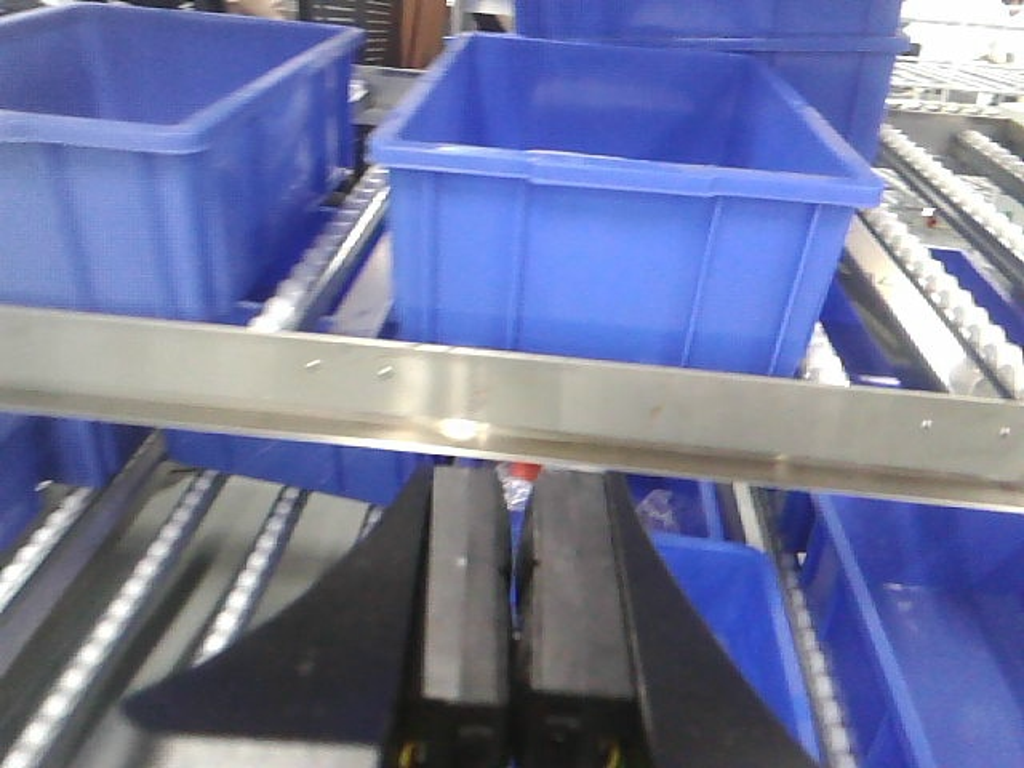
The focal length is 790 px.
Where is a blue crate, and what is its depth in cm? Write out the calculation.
Position in the image: (628, 204)
Endpoints: (392, 181), (846, 223)
Apparent size = √((846 - 392)² + (223 - 181)²) = 456 px
True size ≈ 32.2 cm
Distance from the camera = focal length · true size / apparent size = 790 · 32.2 / 456 = 55.8 cm
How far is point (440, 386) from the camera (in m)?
0.601
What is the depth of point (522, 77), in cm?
98.0
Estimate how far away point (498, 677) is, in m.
0.082
